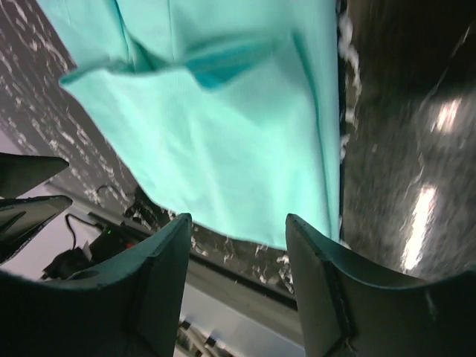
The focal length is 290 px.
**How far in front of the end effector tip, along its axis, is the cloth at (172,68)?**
85 mm

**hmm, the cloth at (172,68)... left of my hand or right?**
Left

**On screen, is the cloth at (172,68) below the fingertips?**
No

